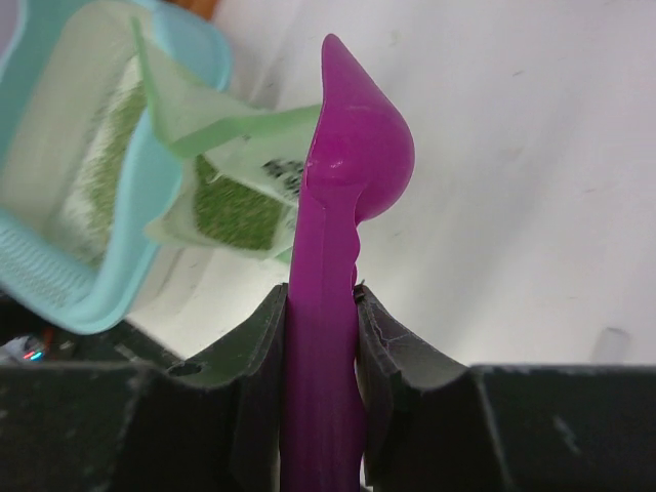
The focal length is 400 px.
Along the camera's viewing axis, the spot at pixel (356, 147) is 152 millimetres out.
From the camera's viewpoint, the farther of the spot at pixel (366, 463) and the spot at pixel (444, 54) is the spot at pixel (444, 54).
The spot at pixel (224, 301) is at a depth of 592 millimetres.
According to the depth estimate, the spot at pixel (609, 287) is 459 millimetres from the camera.
